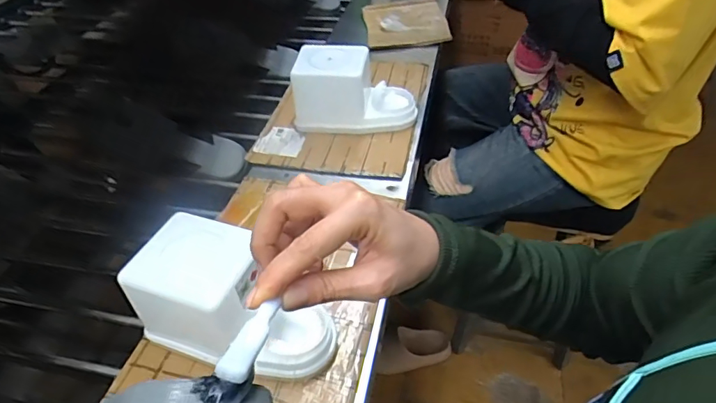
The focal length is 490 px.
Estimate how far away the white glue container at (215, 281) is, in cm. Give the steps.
Edge pixels: (123, 266), (336, 347)
True size ≈ 22.2 cm
Size in the image = sqrt((336 - 123)^2 + (347 - 266)^2) = 228 px
Depth = focal length * true size / size in the image = 490 * 22.2 / 228 = 47.7 cm
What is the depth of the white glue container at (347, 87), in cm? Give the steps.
Edge pixels: (293, 99), (415, 99)
True size ≈ 19.3 cm
Size in the image = 415 - 293 = 122 px
Depth = focal length * true size / size in the image = 490 * 19.3 / 122 = 77.5 cm
